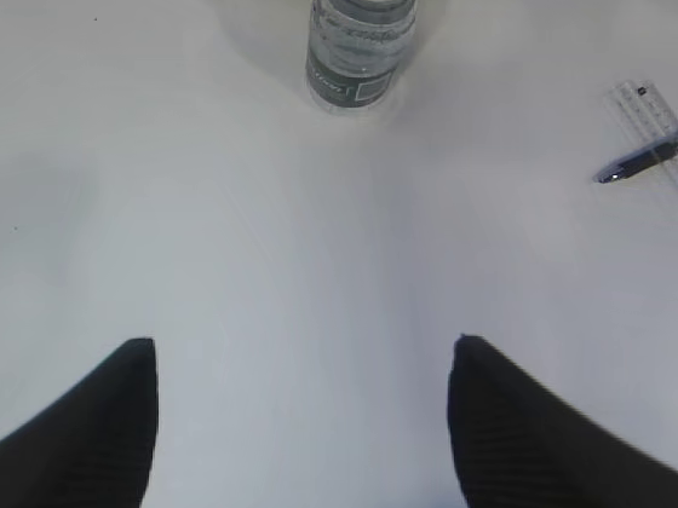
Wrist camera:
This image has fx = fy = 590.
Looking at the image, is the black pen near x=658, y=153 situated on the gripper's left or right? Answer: Right, judging by the image.
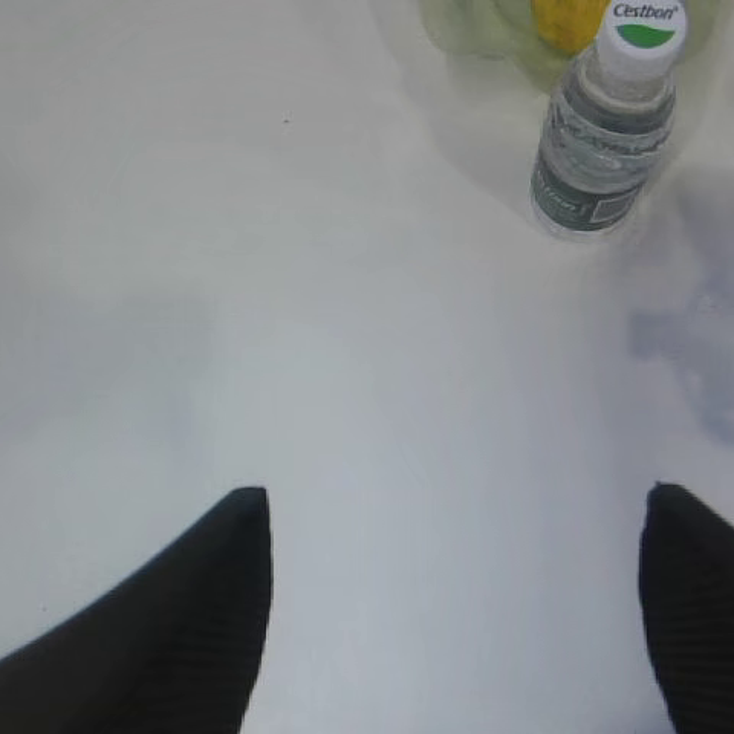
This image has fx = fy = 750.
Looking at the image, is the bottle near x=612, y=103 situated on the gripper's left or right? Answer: Right, judging by the image.
